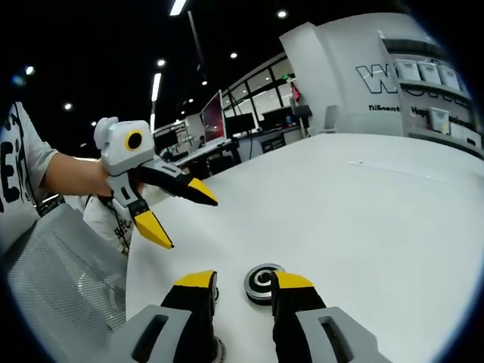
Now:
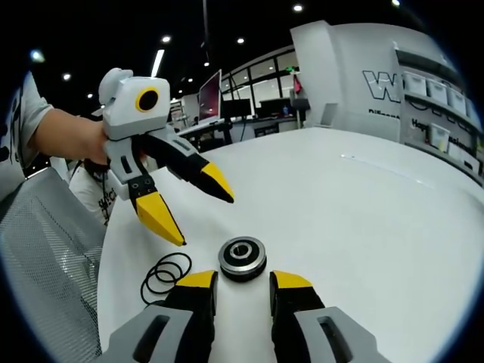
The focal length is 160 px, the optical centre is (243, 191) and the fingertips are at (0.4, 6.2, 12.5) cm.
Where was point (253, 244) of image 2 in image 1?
[273, 269]
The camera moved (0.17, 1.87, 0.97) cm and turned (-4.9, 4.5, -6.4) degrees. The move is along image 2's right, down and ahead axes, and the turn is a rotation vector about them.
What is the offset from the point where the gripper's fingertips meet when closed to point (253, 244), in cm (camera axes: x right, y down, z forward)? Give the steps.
In image 1: (273, 269)
Lens distortion: too large to triangulate
Estimated depth ≈ 13.7 cm
Right of the camera ≈ 0.9 cm
Down from the camera ≈ 4.7 cm
Offset = (right, down, depth) − fingertips = (0.9, 4.7, 13.7) − (0.4, 6.2, 12.5) = (0.5, -1.5, 1.2) cm
Would the fingertips close on that exact spot? maybe
